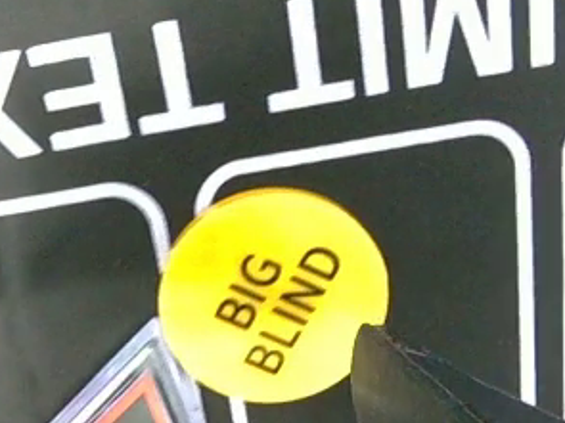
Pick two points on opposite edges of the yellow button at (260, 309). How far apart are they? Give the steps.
Physical span: about 5.0 cm
Endpoints: (207, 387), (334, 203)
Span in pixels = sqrt((334 - 207)^2 + (387 - 203)^2) = 224 px
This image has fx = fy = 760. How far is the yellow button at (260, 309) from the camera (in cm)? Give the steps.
Depth = focal length * physical span / span in pixels = 760 * 5.0 / 224 = 17.0 cm
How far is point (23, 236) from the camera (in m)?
0.17
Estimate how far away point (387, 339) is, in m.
0.13
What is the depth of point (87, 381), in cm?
17.9
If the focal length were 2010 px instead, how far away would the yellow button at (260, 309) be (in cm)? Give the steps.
Depth = focal length * physical span / span in pixels = 2010 * 5.0 / 224 = 44.9 cm
